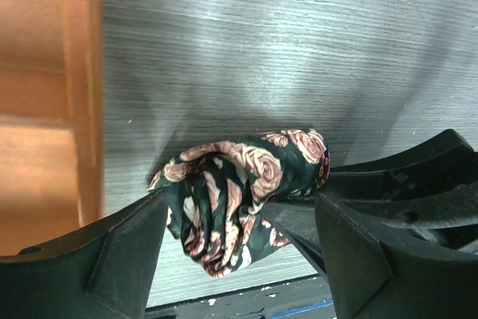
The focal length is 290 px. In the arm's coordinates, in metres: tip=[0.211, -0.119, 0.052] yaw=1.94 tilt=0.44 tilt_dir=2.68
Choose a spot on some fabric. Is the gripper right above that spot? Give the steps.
Fabric: pixel (218, 181)
Spot straight below the gripper: (240, 195)
Offset right in the picture ≈ -0.010 m
Offset up in the picture ≈ 0.009 m
Picture right, in the arm's axes = (cos(yaw), sin(yaw)) = (cos(1.94), sin(1.94)) = (-0.361, 0.933)
Picture up, in the arm's axes = (-sin(yaw), cos(yaw)) = (-0.933, -0.361)
Move = offset right * picture right + offset up * picture up = -0.010 * (-0.361, 0.933) + 0.009 * (-0.933, -0.361) = (-0.005, -0.013) m
Target = tip + move = (0.211, -0.119) + (-0.005, -0.013) = (0.206, -0.132) m
Distance to move = sqrt((-0.005)^2 + (-0.013)^2) = 0.014 m
Lined up (within 0.02 m)? 0.014 < 0.02, so yes
